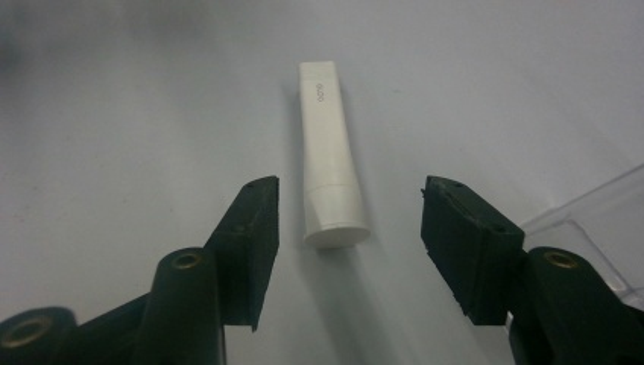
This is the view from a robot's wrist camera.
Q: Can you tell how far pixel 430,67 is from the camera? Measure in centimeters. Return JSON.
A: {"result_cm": 19}
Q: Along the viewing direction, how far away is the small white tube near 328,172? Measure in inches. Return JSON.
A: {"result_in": 5}
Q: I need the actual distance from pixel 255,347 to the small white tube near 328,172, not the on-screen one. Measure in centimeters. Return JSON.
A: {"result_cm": 7}
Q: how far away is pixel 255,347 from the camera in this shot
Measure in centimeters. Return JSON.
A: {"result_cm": 13}
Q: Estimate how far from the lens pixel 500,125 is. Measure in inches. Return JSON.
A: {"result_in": 7}
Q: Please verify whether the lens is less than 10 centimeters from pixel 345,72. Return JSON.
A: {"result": false}
